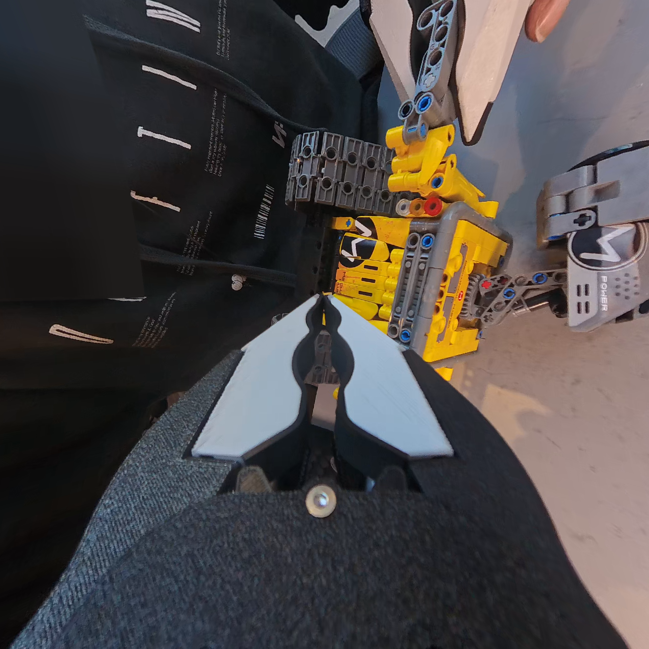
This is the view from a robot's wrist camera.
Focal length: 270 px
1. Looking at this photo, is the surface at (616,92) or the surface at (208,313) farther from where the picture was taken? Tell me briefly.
My answer is the surface at (208,313).
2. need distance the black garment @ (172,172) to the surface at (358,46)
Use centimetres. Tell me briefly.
It comes to 31 centimeters.
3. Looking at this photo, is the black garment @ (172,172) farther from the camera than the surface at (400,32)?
yes
